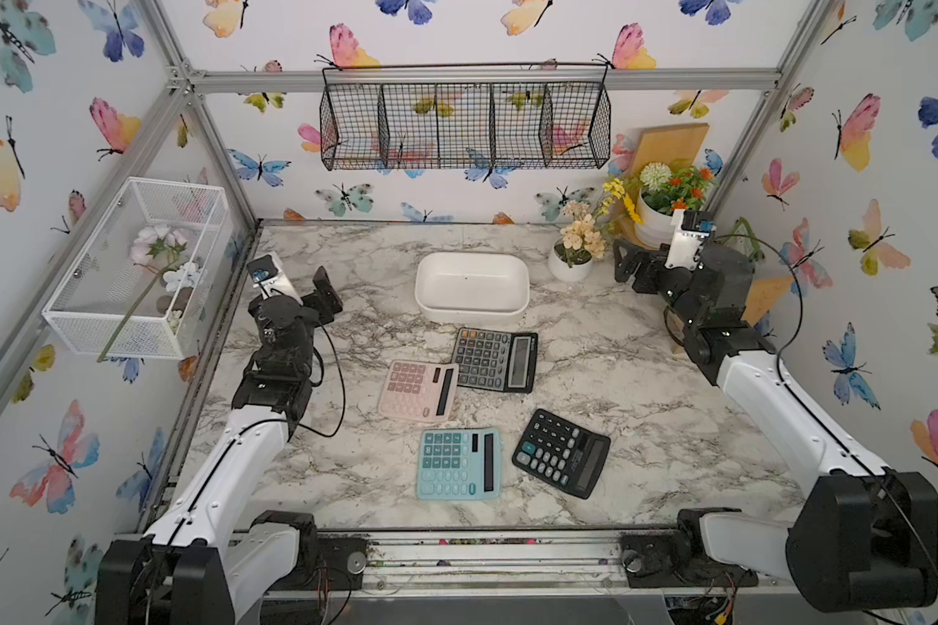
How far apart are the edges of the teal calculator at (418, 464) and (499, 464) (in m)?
0.143
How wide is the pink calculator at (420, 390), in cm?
14.4
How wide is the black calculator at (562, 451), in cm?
14.2
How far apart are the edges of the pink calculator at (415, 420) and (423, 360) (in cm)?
11.7
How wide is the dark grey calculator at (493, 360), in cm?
17.0
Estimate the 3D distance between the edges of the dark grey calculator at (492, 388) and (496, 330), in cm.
12.6
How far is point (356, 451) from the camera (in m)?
0.869
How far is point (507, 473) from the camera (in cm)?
84.5
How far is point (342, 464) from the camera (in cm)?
85.4
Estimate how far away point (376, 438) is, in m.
0.884
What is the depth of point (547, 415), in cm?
90.3
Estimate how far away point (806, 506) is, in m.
0.440
